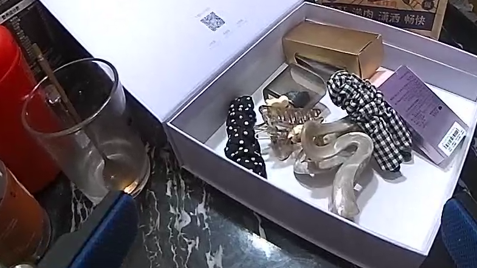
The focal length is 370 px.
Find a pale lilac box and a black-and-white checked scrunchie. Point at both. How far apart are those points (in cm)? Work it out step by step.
Pale lilac box: pixel (397, 261), depth: about 21.9 cm
Black-and-white checked scrunchie: pixel (367, 107), depth: about 29.9 cm
Difference across the image: about 9.8 cm
Depth difference = 29.9 - 21.9 = 8.0 cm
Total distance = sqrt(difference across the image^2 + depth difference^2) = sqrt(9.8^2 + 8.0^2) = 12.7 cm
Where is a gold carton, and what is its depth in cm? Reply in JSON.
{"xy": [331, 46], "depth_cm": 36.5}
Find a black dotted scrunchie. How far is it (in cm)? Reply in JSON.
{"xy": [243, 131], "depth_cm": 32.4}
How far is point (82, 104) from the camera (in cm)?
29.6
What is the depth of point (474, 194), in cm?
28.8
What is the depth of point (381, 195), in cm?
29.4
